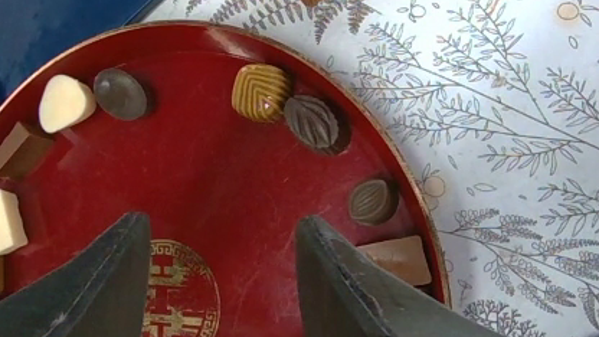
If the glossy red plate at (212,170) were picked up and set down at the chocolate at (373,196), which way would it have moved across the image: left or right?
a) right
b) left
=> a
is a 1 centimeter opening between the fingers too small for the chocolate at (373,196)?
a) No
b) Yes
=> b
